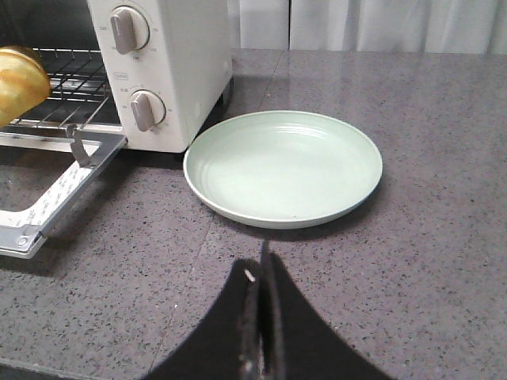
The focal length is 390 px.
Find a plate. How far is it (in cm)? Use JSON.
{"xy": [272, 169], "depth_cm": 41.3}
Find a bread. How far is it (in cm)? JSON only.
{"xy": [25, 87], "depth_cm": 37.0}
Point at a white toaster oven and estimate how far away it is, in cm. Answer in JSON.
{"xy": [139, 70], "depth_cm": 35.4}
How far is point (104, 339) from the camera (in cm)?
26.9
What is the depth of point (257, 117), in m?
0.464
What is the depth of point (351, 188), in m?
0.375
